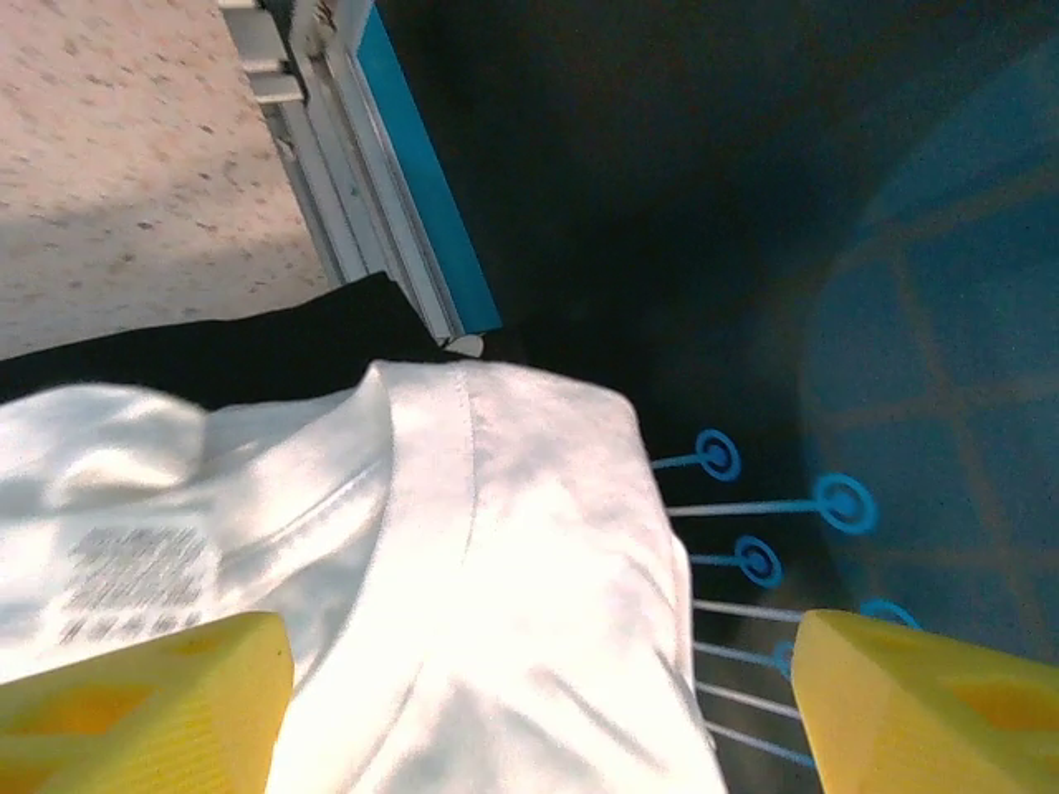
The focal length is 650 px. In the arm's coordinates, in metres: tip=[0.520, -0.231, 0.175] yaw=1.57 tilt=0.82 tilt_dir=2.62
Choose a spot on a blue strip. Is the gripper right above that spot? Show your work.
Blue strip: at (429, 174)
Going straight down, the gripper lands at: (408, 610)
Gap right in the picture ≈ 0.031 m
Gap up in the picture ≈ 0.177 m
Picture right, in the arm's axes = (cos(yaw), sin(yaw)) = (cos(1.57), sin(1.57)) = (0.001, 1.000)
Picture up, in the arm's axes = (-sin(yaw), cos(yaw)) = (-1.000, 0.001)
Move = gap right × picture right + gap up × picture up = 0.031 × (0.001, 1.000) + 0.177 × (-1.000, 0.001) = (-0.177, 0.031) m
Goal = tip + move = (0.520, -0.231) + (-0.177, 0.031) = (0.343, -0.200) m
Distance to move = √((-0.177)² + 0.031²) = 0.180 m
Lined up (within 0.02 m)? 0.180 ≥ 0.02, so no
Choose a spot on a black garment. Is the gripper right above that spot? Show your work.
Black garment: at (249, 339)
Going straight down, the gripper lands at: (408, 610)
Gap right in the picture ≈ -0.037 m
Gap up in the picture ≈ 0.082 m
Picture right, in the arm's axes = (cos(yaw), sin(yaw)) = (cos(1.57), sin(1.57)) = (0.001, 1.000)
Picture up, in the arm's axes = (-sin(yaw), cos(yaw)) = (-1.000, 0.001)
Move = gap right × picture right + gap up × picture up = -0.037 × (0.001, 1.000) + 0.082 × (-1.000, 0.001) = (-0.082, -0.037) m
Goal = tip + move = (0.520, -0.231) + (-0.082, -0.037) = (0.438, -0.268) m
Distance to move = √((-0.082)² + (-0.037)²) = 0.090 m
Lined up (within 0.02 m)? 0.090 ≥ 0.02, so no
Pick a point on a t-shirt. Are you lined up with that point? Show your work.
T-shirt: at (497, 563)
Going straight down, the gripper lands at: (408, 610)
Gap right in the picture ≈ 0.020 m
Gap up in the picture ≈ 0.011 m
Picture right, in the arm's axes = (cos(yaw), sin(yaw)) = (cos(1.57), sin(1.57)) = (0.001, 1.000)
Picture up, in the arm's axes = (-sin(yaw), cos(yaw)) = (-1.000, 0.001)
Move = gap right × picture right + gap up × picture up = 0.020 × (0.001, 1.000) + 0.011 × (-1.000, 0.001) = (-0.011, 0.020) m
Goal = tip + move = (0.520, -0.231) + (-0.011, 0.020) = (0.509, -0.211) m
Distance to move = √((-0.011)² + 0.020²) = 0.023 m
Lined up (within 0.02 m)? 0.023 ≥ 0.02, so no
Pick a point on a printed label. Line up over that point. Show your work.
Printed label: at (141, 579)
Going straight down, the gripper lands at: (408, 610)
Gap right in the picture ≈ -0.055 m
Gap up in the picture ≈ 0.008 m
Picture right, in the arm's axes = (cos(yaw), sin(yaw)) = (cos(1.57), sin(1.57)) = (0.001, 1.000)
Picture up, in the arm's axes = (-sin(yaw), cos(yaw)) = (-1.000, 0.001)
Move = gap right × picture right + gap up × picture up = -0.055 × (0.001, 1.000) + 0.008 × (-1.000, 0.001) = (-0.008, -0.055) m
Goal = tip + move = (0.520, -0.231) + (-0.008, -0.055) = (0.512, -0.286) m
Distance to move = √((-0.008)² + (-0.055)²) = 0.056 m
Already lined up (within 0.02 m)? 0.056 ≥ 0.02, so no
